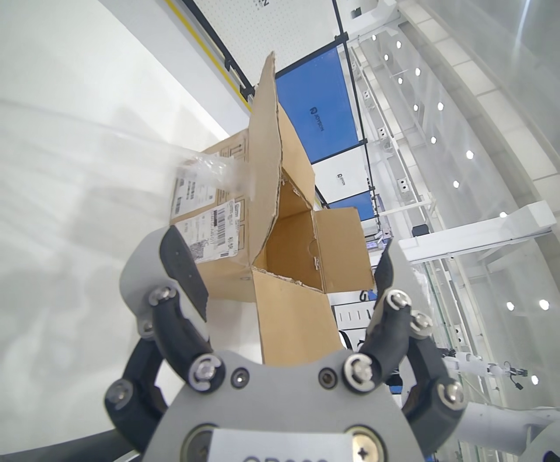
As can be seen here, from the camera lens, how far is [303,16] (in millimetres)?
1680

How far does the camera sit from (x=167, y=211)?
33.6cm

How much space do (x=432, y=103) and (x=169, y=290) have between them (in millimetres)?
7171

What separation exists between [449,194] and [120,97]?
22.605 feet

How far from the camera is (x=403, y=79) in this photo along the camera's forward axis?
5.823m

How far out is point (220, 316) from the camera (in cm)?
38.1

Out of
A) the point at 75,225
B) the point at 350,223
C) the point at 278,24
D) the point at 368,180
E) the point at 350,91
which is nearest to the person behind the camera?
the point at 75,225

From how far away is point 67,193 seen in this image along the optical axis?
0.725ft

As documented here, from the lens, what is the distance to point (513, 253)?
13.670ft

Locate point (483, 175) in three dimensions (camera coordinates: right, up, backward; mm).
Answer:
(4312, 1203, -4307)

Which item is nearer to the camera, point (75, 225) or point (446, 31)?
point (75, 225)

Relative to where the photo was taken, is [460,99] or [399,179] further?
[399,179]

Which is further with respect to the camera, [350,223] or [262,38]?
[262,38]

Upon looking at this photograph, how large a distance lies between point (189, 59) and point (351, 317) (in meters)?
3.507

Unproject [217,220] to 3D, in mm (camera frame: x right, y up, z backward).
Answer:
(-95, 15, -291)

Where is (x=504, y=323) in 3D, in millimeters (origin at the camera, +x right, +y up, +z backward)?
(5165, -2187, -4510)

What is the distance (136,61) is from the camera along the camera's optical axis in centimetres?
34.5

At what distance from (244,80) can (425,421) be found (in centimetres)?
270.0

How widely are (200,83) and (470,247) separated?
5381 millimetres

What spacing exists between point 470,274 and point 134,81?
23.640ft

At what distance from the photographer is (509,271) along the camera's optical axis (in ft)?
14.257

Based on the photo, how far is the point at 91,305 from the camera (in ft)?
0.705

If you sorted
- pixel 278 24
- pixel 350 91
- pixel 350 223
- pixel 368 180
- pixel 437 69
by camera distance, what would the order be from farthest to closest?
pixel 437 69
pixel 368 180
pixel 350 91
pixel 278 24
pixel 350 223
